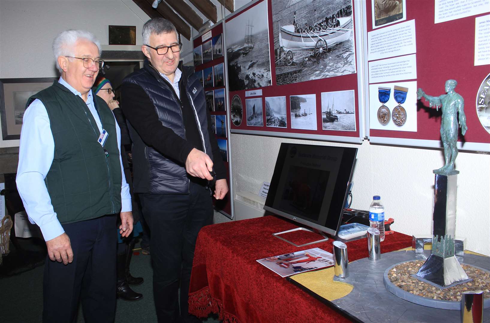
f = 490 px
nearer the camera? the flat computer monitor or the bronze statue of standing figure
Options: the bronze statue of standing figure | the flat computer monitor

the bronze statue of standing figure

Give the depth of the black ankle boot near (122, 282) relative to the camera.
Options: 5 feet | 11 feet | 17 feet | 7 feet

11 feet

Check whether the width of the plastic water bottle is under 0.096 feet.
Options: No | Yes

No

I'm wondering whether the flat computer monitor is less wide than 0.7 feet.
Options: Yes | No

No

